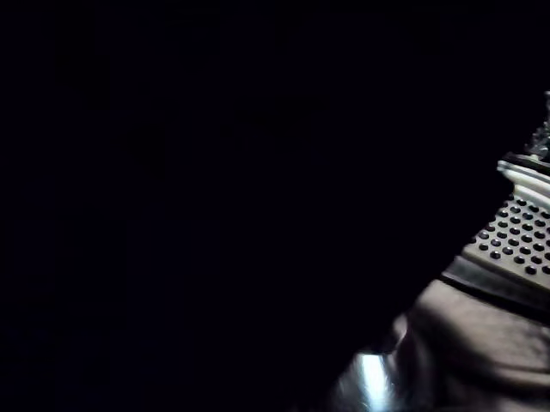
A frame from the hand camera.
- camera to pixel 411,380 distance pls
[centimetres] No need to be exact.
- approximately 12 centimetres
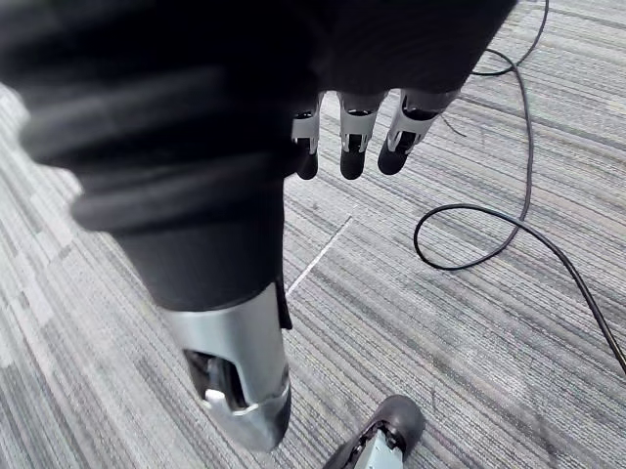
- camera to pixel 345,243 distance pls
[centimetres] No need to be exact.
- approximately 49 centimetres
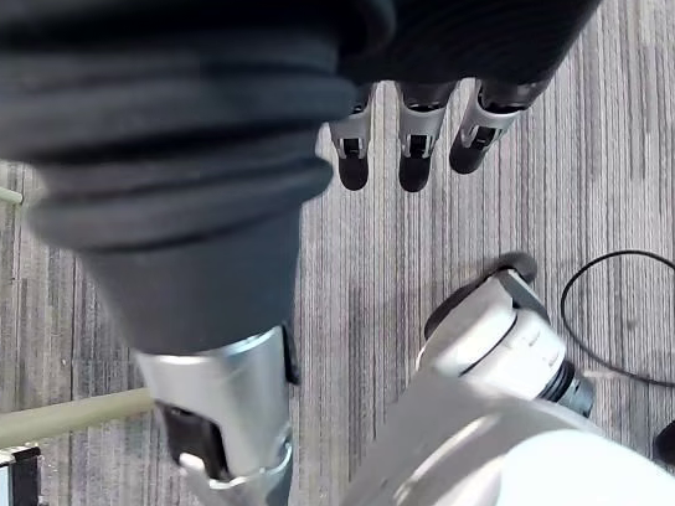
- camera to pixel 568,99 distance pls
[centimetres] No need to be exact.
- approximately 55 centimetres
